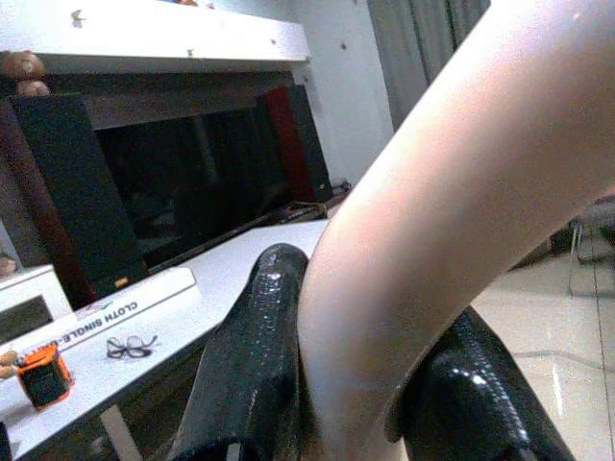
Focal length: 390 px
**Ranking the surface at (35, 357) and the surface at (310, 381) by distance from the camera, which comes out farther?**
The surface at (35, 357)

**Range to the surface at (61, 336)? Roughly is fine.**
951 millimetres

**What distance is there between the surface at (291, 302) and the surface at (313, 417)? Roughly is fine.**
19 millimetres

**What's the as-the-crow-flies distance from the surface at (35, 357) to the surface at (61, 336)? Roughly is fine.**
221 millimetres

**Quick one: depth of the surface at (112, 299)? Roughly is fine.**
1118 millimetres

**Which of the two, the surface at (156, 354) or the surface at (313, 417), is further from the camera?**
The surface at (156, 354)

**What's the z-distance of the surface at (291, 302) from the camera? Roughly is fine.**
69 millimetres

